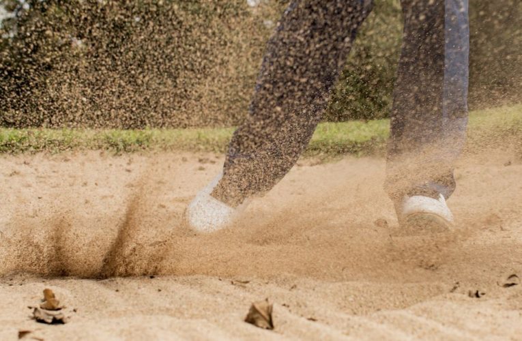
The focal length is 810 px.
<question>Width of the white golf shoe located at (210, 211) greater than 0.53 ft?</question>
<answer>No</answer>
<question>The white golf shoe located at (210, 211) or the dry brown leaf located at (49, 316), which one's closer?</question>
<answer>The dry brown leaf</answer>
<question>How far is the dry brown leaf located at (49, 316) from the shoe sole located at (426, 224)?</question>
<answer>2.7 ft</answer>
